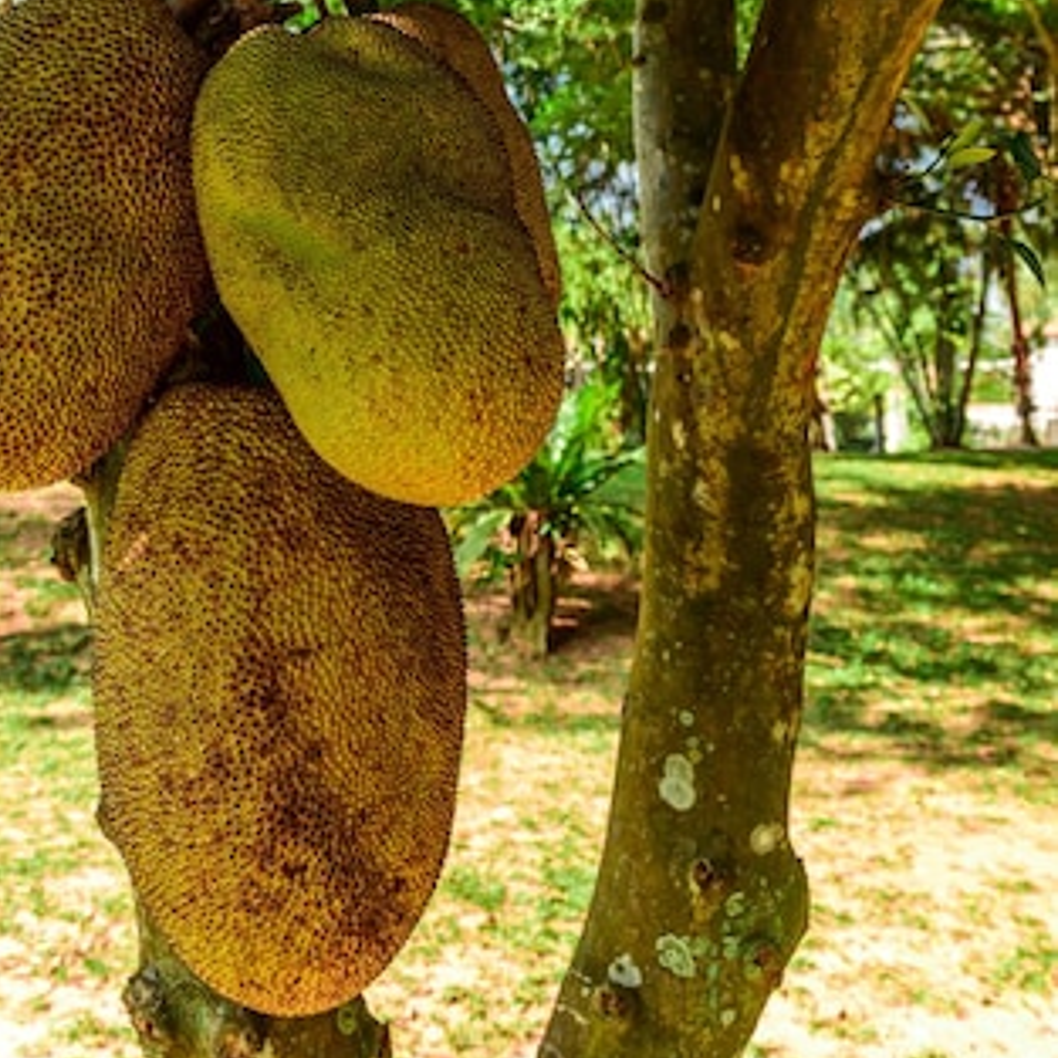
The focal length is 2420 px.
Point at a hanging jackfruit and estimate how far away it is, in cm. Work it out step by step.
Pixel: (275, 704)
Edges: (234, 387), (309, 1008)
Size in pixels = sqrt((309 - 234)**2 + (1008 - 387)**2) = 626 px
Actual size ~ 39.8 cm
Depth = focal length * actual size / size in pixels = 2420 * 39.8 / 626 = 153.9 cm
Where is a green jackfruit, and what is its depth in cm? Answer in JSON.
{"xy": [35, 245], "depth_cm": 160.5}
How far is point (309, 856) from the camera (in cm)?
150.5
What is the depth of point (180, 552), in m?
1.557
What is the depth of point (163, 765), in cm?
151.4
